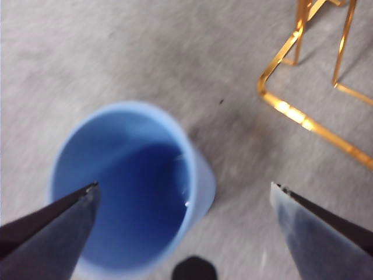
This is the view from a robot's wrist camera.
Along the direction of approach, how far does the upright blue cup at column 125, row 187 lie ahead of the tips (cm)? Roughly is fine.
5 cm.
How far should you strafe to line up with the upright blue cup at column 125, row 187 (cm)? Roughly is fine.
Left: 5 cm.
